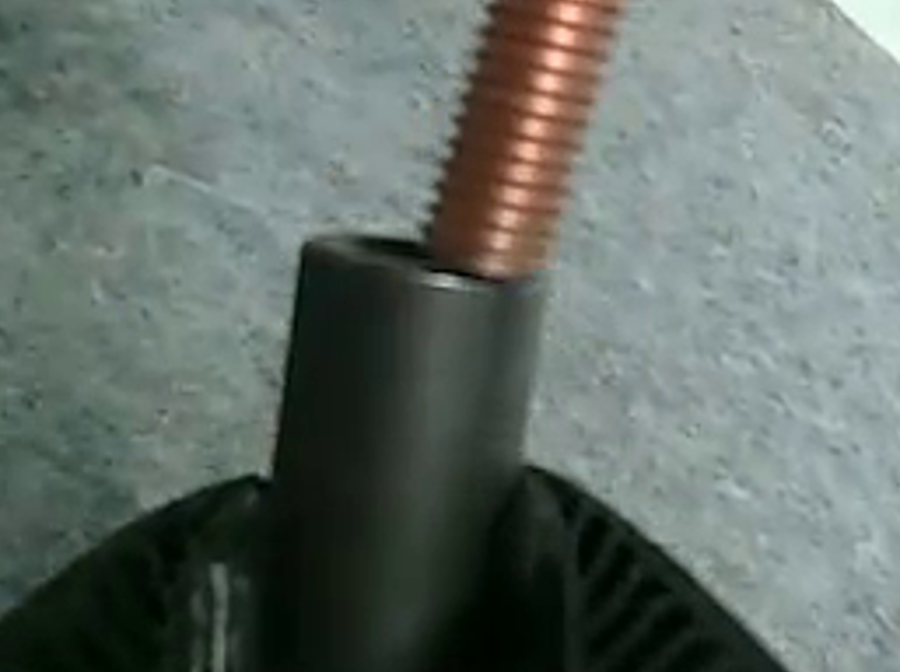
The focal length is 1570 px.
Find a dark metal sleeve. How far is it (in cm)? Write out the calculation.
Pixel: (407, 351)
Opposite edges: (271, 480), (499, 515)
Size in pixels = √((499 - 271)² + (515 - 480)²) = 231 px
True size ≈ 1.7 cm
Distance from the camera = focal length · true size / size in pixels = 1570 · 1.7 / 231 = 11.6 cm
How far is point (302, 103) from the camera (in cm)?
31.9
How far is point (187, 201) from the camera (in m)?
0.28
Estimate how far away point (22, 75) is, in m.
0.28
